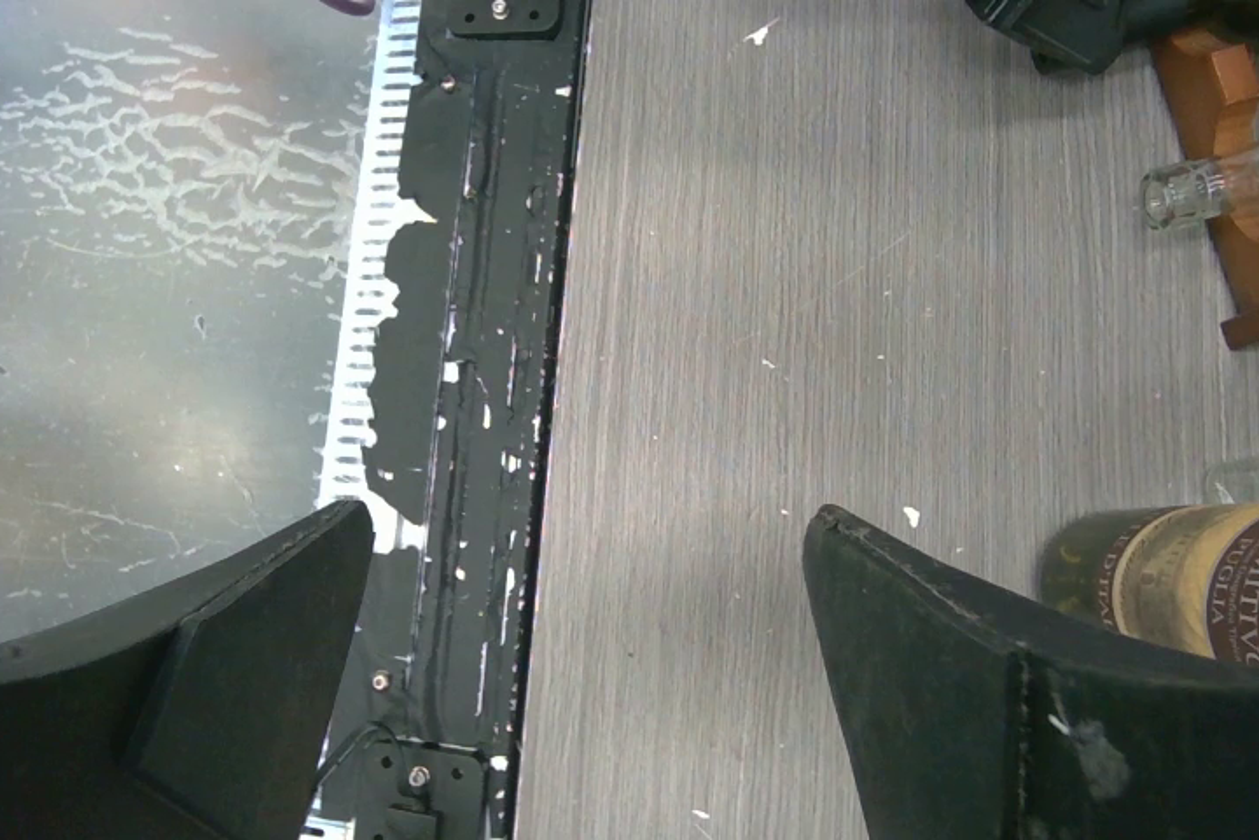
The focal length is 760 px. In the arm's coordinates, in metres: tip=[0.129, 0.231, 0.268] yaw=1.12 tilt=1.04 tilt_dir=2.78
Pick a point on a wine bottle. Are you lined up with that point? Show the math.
Wine bottle: pixel (1209, 578)
Going straight down, the gripper lands at: (657, 541)
Offset right in the image ≈ 0.177 m
Offset up in the image ≈ -0.015 m
Image right, in the arm's axes = (cos(yaw), sin(yaw)) = (cos(1.12), sin(1.12)) = (0.436, 0.900)
Image up, in the arm's axes = (-sin(yaw), cos(yaw)) = (-0.900, 0.436)
Move = offset right * image right + offset up * image up = 0.177 * (0.436, 0.900) + (-0.015) * (-0.900, 0.436) = (0.091, 0.153) m
Goal = tip + move = (0.129, 0.231) + (0.091, 0.153) = (0.220, 0.384) m
Length of the move = sqrt(0.091^2 + 0.153^2) = 0.178 m
Lined up (within 0.02 m)? 0.178 >= 0.02, so no
